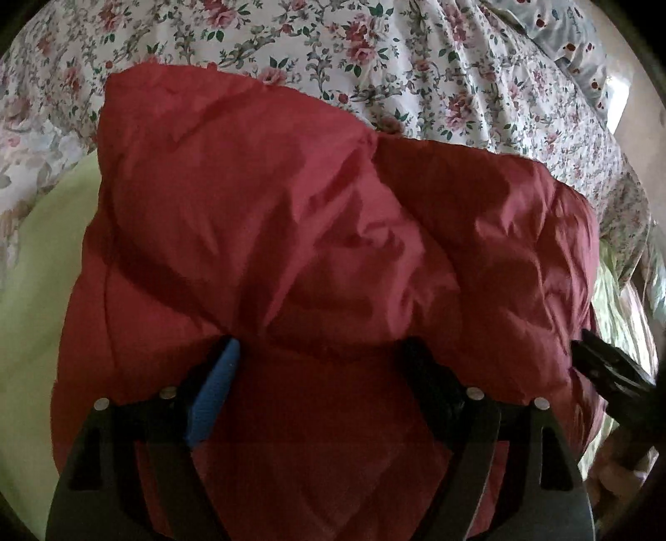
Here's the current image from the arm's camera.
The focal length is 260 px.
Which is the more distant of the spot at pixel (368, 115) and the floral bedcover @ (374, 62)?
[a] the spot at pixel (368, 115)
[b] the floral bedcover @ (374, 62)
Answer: a
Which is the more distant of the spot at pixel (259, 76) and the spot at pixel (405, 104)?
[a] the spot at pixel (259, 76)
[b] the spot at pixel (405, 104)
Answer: b
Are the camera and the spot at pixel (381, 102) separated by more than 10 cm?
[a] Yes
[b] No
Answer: a
